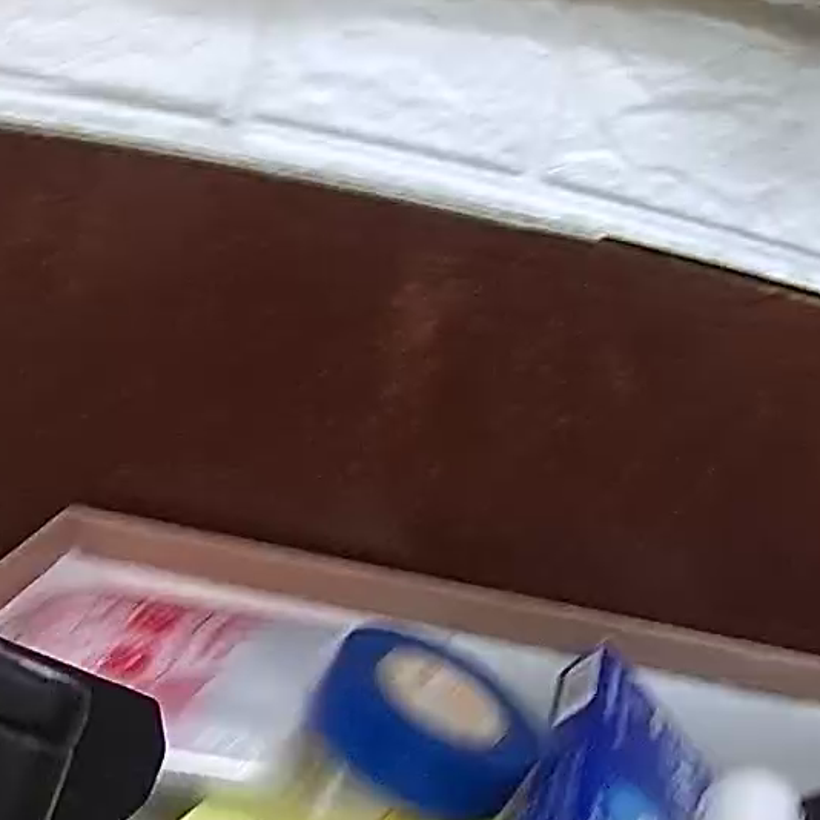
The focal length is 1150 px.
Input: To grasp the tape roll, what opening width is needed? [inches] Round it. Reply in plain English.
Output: 2 inches wide.
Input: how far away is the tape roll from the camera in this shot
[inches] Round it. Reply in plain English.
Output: I'd estimate 11 inches.
